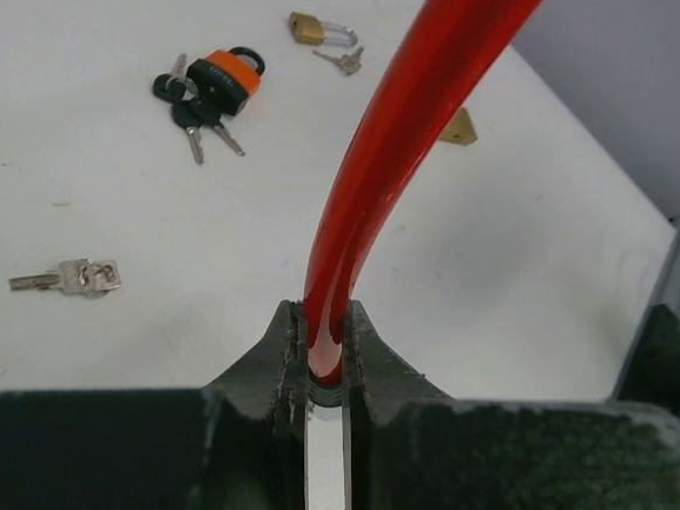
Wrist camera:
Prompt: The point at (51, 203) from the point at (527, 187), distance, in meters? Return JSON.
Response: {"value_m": 0.441}

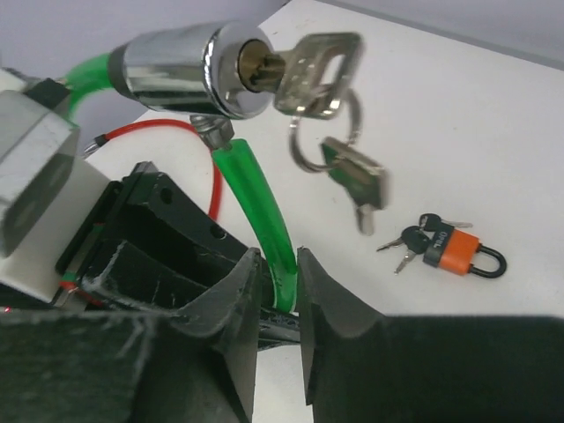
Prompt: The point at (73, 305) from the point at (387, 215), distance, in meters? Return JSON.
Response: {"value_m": 0.348}

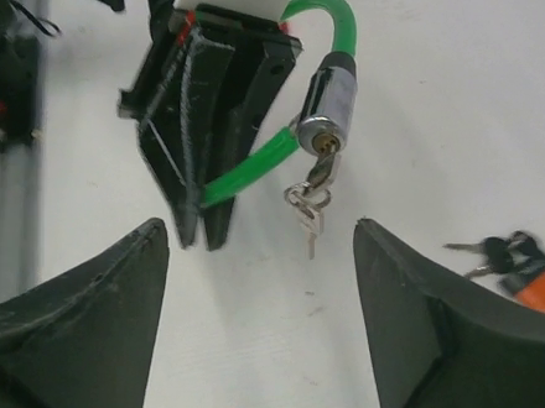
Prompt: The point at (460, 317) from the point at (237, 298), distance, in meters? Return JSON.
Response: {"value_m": 0.352}

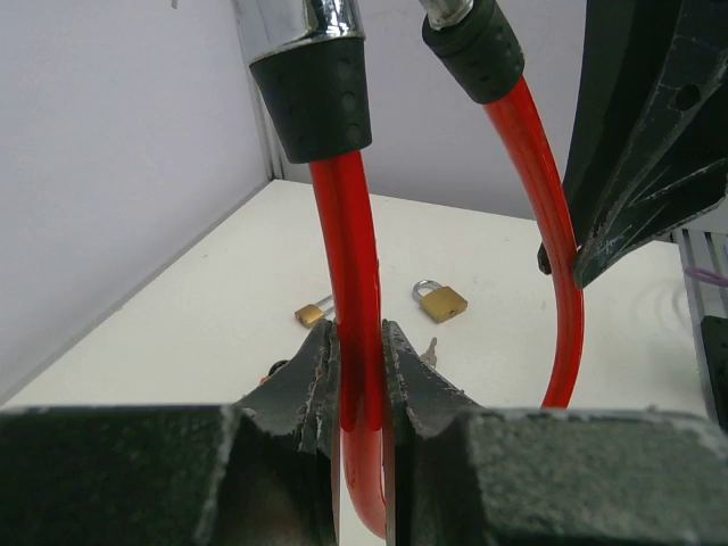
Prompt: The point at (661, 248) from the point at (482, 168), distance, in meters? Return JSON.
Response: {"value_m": 0.292}

